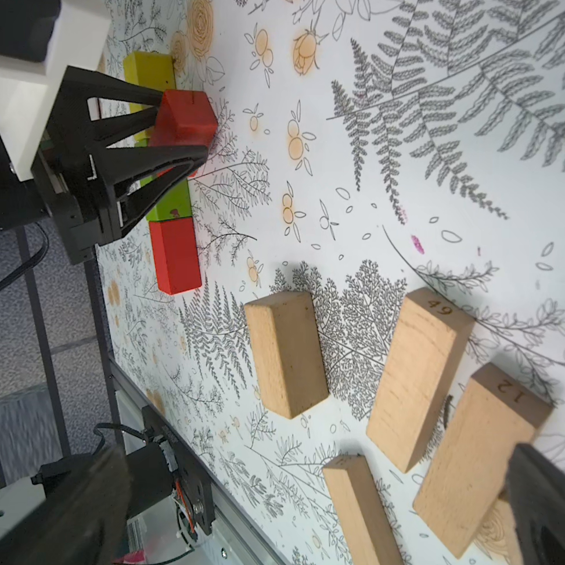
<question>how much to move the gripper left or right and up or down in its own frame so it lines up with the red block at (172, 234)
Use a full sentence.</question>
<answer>The in-plane displacement from the gripper axis to the red block at (172, 234) amounts to 4.6 inches left and 2.0 inches down.</answer>
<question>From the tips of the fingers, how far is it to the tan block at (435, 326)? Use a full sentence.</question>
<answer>The separation between the fingertips and the tan block at (435, 326) measures 2.9 inches.</answer>
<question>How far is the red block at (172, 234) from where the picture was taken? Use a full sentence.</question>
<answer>In this image, the depth of the red block at (172, 234) is roughly 12.7 inches.</answer>
